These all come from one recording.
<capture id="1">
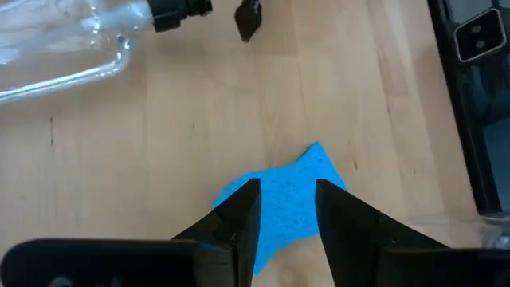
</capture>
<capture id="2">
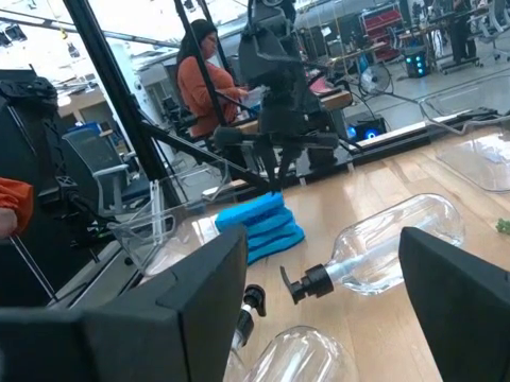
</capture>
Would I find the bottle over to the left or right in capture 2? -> right
